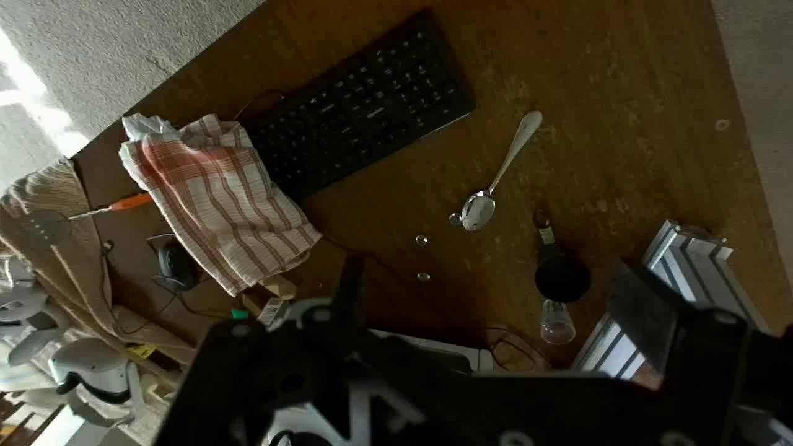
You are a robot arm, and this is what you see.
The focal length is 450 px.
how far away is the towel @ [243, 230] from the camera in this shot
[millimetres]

roughly 696 millimetres

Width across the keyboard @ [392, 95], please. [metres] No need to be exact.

roughly 0.14 metres

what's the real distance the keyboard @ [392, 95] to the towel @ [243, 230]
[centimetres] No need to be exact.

roughly 31 centimetres

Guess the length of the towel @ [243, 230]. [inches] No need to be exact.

roughly 11 inches

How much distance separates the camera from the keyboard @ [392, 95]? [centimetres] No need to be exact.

roughly 59 centimetres

